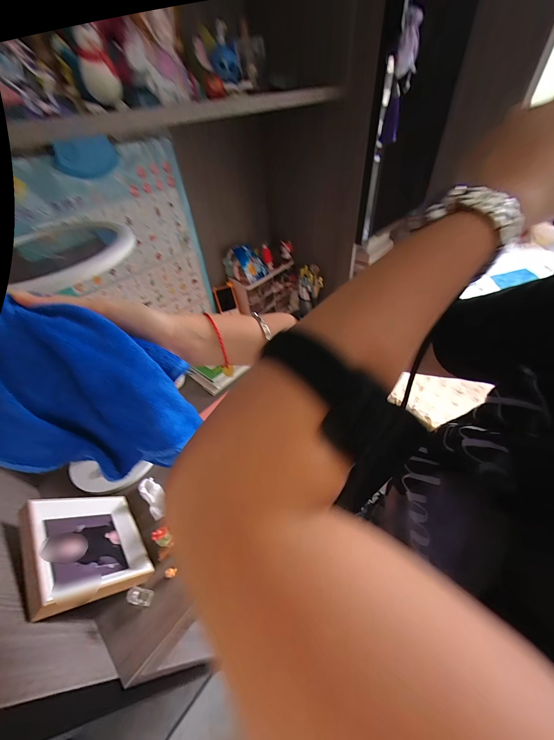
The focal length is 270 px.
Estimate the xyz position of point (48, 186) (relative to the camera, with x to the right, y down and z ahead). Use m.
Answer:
(-0.425, -0.342, 0.497)

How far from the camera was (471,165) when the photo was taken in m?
0.940

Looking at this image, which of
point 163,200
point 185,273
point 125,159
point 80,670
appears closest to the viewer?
point 80,670

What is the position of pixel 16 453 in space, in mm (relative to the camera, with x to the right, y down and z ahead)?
(-184, 59, 189)

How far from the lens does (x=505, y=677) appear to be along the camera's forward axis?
69mm

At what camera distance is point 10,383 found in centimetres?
18.1

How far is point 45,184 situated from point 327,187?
0.742 meters

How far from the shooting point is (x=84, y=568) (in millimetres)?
435

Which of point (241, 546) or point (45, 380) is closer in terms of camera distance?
point (241, 546)

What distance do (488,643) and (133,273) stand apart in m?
0.785

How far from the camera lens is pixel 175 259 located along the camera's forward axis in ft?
2.400

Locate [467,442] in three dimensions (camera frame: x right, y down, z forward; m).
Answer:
(0.133, 0.051, 0.186)

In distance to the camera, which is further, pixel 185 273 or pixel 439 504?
pixel 185 273

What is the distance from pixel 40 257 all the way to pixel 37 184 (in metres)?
0.132

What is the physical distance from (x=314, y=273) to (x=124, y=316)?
75.6 cm

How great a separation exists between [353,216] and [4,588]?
127.8 cm

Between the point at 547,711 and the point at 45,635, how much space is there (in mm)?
545

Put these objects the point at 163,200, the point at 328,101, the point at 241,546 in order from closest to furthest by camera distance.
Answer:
the point at 241,546 < the point at 328,101 < the point at 163,200

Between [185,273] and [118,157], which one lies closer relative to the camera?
[118,157]

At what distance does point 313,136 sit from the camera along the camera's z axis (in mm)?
601

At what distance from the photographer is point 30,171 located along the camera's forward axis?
0.471 m

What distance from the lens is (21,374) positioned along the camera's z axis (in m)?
0.183

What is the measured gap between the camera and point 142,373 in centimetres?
21.1
